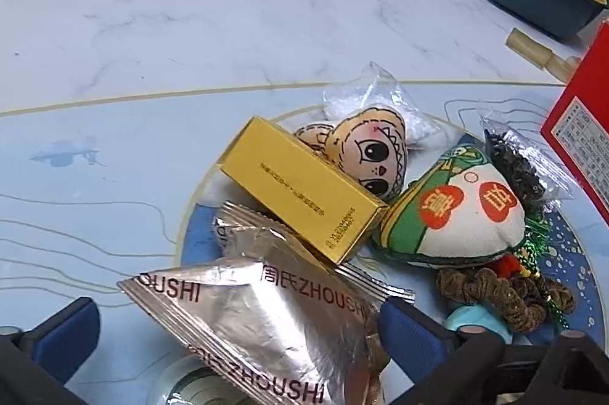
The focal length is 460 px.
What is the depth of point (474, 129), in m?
0.295
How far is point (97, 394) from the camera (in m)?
0.161
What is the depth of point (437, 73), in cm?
33.3
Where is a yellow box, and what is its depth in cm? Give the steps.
Position in the image: (305, 191)
Edge pixels: (234, 139), (363, 236)
Size in pixels = sqrt((363 - 234)^2 + (236 - 139)^2) = 161 px
Physical size: about 7.2 cm
Distance from the camera = focal length * physical size / size in pixels = 460 * 7.2 / 161 = 20.6 cm
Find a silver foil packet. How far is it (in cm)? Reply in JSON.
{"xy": [264, 314], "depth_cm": 13.4}
